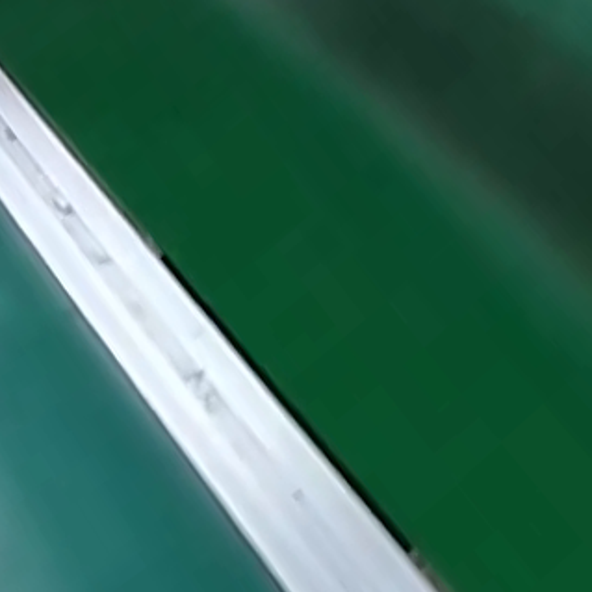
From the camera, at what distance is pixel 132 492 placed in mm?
411

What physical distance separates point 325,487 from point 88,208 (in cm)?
18.2

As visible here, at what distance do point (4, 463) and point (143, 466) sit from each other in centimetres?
5.4

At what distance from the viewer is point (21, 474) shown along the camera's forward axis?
0.420 m

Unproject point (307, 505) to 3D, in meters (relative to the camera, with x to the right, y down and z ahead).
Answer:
(0.004, 0.077, 0.421)

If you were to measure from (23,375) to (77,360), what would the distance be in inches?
0.92

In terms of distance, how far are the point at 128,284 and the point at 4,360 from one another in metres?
0.076

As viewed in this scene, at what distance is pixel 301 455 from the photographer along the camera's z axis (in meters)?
0.430

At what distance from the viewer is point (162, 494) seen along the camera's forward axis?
1.343 feet

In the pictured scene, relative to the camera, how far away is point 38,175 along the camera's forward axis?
1.742 ft

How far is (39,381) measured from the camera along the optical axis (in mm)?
428

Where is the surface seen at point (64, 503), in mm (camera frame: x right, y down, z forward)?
(-85, 75, 413)

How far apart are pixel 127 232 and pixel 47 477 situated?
131 mm

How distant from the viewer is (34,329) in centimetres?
44.2

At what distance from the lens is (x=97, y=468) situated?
0.416 meters

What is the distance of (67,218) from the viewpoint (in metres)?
0.514

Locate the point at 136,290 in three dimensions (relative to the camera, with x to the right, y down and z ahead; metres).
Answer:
(-0.071, -0.003, 0.490)
